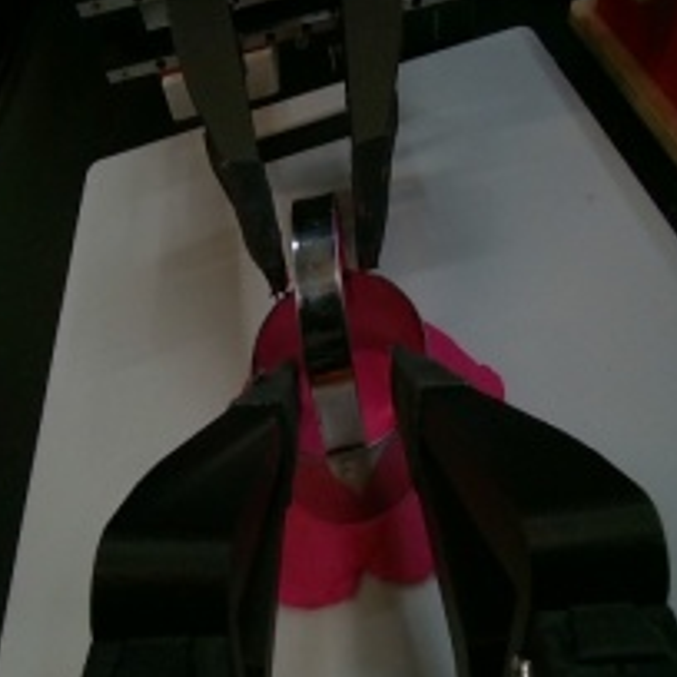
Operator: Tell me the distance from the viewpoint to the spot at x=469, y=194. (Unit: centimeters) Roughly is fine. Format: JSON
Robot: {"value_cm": 25}
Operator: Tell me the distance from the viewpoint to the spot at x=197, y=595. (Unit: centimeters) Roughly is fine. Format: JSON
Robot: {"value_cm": 7}
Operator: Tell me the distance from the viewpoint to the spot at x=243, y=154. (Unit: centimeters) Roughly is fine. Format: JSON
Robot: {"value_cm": 18}
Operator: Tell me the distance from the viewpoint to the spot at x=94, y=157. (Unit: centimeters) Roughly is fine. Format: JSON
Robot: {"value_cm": 33}
